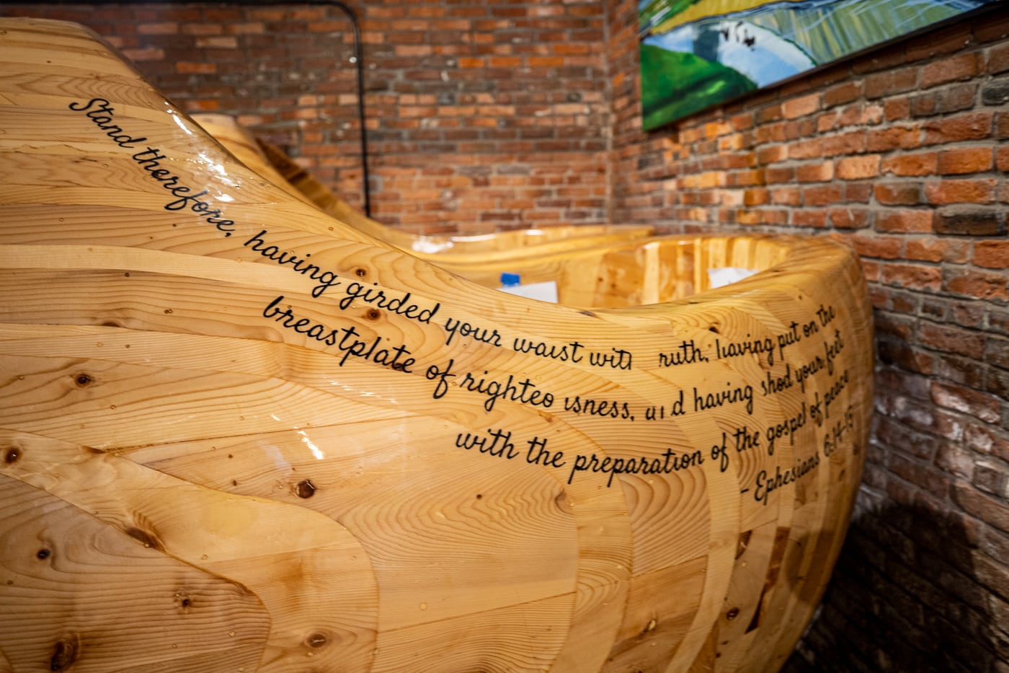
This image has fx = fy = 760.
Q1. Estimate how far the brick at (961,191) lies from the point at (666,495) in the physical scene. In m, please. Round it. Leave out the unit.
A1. 1.0

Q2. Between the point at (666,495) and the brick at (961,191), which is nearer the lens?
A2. point at (666,495)

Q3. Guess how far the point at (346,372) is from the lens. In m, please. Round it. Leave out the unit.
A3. 1.1

